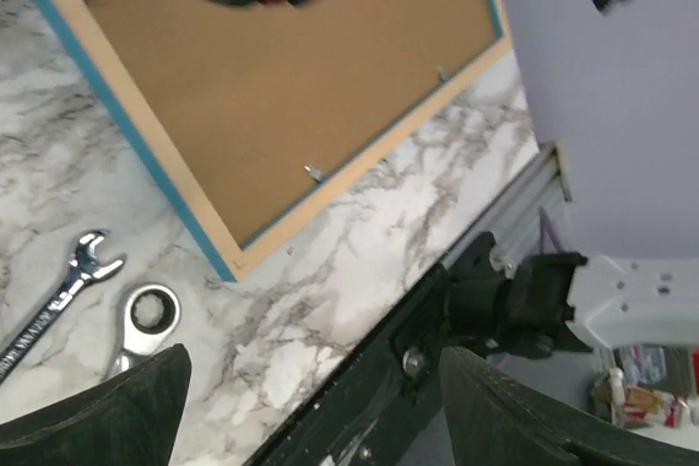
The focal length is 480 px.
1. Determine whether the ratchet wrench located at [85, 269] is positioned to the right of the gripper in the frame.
no
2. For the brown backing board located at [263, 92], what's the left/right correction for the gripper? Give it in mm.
left: 46 millimetres
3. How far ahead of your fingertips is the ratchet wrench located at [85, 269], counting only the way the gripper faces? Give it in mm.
106 millimetres
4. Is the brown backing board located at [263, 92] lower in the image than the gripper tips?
no
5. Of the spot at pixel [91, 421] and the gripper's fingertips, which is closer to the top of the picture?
the gripper's fingertips
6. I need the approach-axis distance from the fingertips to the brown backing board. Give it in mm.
244 millimetres
